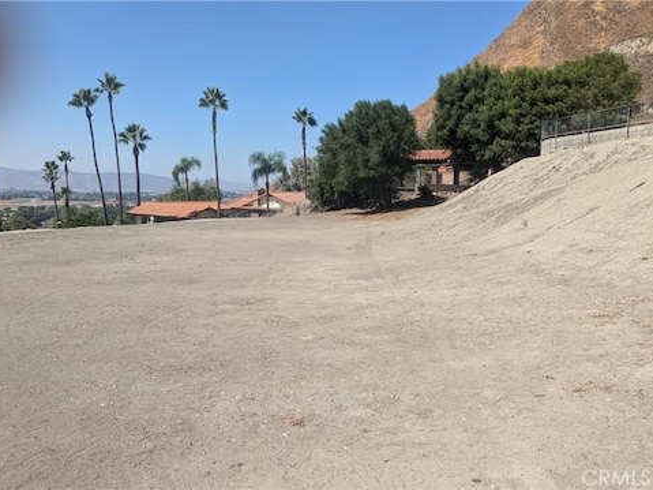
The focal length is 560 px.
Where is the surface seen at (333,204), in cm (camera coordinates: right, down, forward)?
(62, -394, 5368)

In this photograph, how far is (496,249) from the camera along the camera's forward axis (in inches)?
671

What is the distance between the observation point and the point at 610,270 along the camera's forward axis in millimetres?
11312

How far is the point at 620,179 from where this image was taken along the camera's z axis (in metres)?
18.0

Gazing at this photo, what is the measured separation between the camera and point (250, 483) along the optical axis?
14.2ft

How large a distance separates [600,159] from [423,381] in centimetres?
1930

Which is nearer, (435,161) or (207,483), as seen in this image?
(207,483)

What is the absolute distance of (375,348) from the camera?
7966mm

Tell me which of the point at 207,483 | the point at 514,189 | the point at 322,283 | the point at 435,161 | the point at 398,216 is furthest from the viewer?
the point at 435,161

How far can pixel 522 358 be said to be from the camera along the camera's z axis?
23.4ft

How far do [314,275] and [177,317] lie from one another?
547cm

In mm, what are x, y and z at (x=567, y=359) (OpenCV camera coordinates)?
(2896, 1379, 6884)

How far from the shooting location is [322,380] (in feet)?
22.0

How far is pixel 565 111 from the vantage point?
40.6 meters

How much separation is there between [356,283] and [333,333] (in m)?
4.86

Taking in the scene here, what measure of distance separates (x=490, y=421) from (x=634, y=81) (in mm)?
45800

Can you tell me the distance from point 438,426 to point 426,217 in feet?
86.4

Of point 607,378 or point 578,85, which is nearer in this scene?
point 607,378

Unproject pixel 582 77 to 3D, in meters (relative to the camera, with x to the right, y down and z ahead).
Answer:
(18.67, -12.26, 41.86)

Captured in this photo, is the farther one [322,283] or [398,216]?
[398,216]

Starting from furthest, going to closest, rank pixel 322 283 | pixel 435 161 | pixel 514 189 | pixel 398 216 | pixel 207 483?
pixel 435 161
pixel 398 216
pixel 514 189
pixel 322 283
pixel 207 483

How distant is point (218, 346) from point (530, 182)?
21.3m

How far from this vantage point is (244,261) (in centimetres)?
1912
